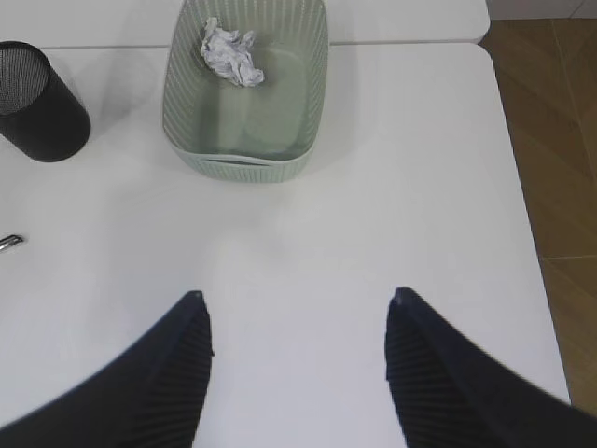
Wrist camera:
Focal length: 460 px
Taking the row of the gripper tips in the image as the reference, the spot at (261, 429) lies below it.
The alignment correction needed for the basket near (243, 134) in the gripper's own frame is 2.1 inches left and 2.8 inches down.
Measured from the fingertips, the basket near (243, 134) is 16.7 inches away.
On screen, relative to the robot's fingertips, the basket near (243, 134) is higher.
